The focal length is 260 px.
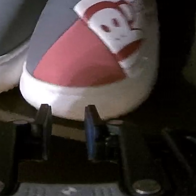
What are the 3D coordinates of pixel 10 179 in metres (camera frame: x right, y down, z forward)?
(-0.021, 0.021, 0.063)

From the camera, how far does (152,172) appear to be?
0.069 meters

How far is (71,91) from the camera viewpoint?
20.7cm

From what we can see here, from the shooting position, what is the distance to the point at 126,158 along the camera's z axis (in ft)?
0.251

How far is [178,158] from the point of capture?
0.078 metres

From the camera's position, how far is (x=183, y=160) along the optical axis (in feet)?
0.247

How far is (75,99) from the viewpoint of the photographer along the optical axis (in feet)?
0.685

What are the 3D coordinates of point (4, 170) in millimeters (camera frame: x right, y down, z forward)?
(-24, 20, 67)

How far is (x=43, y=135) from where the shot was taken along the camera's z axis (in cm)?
10.3

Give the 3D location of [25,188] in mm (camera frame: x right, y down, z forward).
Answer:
(-17, 23, 61)

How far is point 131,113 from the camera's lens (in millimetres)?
231

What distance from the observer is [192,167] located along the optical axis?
0.071 metres
